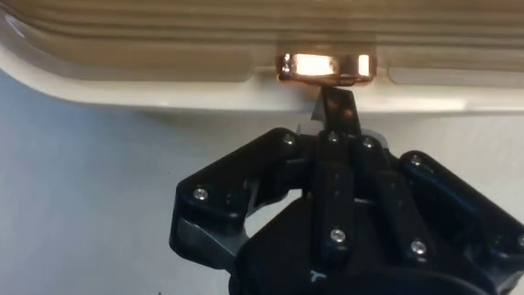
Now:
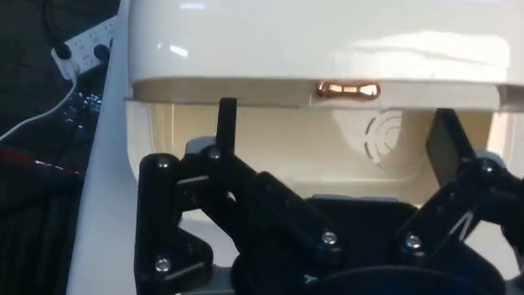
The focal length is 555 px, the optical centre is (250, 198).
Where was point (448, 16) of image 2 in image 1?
out of view
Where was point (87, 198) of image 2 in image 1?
out of view
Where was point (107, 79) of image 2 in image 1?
out of view
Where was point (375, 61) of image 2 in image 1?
out of view
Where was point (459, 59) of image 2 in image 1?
out of view
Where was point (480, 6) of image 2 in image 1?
out of view
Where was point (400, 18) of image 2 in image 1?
out of view
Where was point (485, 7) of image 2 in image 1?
out of view
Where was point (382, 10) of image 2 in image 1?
out of view
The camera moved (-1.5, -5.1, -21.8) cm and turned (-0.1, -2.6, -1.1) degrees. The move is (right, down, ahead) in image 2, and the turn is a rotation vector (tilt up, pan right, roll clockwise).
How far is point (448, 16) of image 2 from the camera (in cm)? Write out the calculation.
Match in image 1: out of view, so can't triangulate
Depth ≈ 37.0 cm
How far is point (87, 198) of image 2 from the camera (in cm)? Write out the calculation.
Match in image 1: out of view, so can't triangulate
Depth ≈ 65.6 cm
